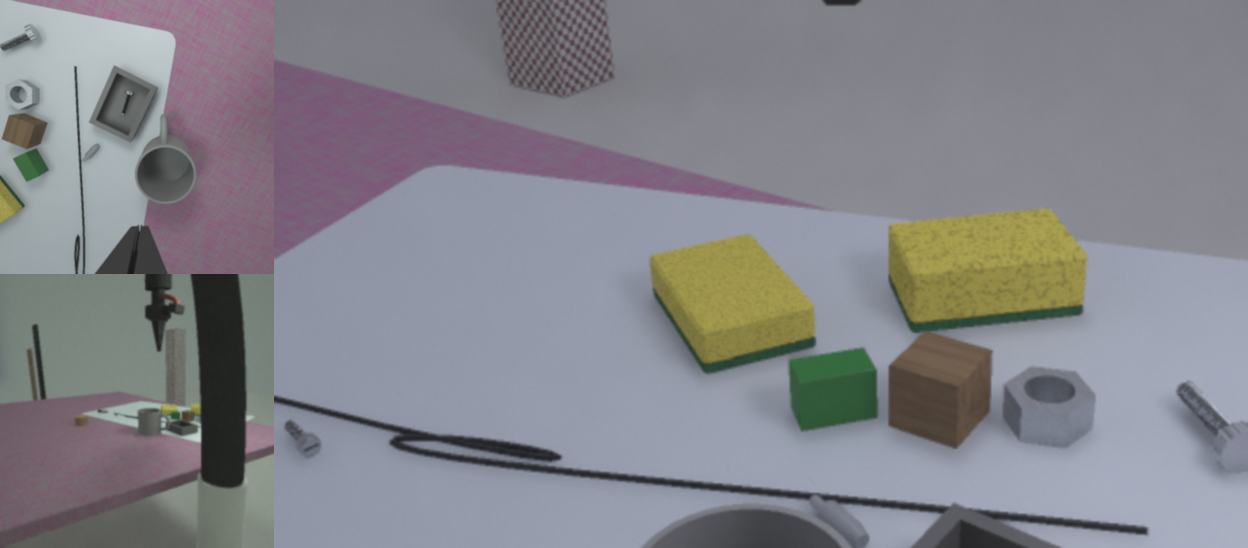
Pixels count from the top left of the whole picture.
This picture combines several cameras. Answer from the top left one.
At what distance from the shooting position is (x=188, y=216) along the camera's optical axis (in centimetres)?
39.1

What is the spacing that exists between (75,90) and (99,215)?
210mm

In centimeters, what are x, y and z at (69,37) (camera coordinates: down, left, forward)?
(-14.7, 9.7, 36.7)

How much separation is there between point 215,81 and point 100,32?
0.612 ft

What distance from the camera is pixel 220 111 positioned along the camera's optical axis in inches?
13.92

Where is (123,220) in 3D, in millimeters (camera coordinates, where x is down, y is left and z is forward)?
(142, 20, 407)

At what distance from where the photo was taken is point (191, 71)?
350mm

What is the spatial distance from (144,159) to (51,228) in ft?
0.662

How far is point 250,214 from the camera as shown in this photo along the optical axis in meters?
0.375

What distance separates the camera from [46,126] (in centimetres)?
39.6

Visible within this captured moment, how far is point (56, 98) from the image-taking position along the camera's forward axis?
386 millimetres

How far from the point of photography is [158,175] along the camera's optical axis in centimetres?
38.1

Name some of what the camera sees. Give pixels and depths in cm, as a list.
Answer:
- plug (91, 152): 38.2 cm
- block (30, 164): 37.8 cm
- mug (165, 168): 37.7 cm
- tray (116, 103): 37.1 cm
- cube (24, 130): 36.1 cm
- nut (15, 97): 38.5 cm

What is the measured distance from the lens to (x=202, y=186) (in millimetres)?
378
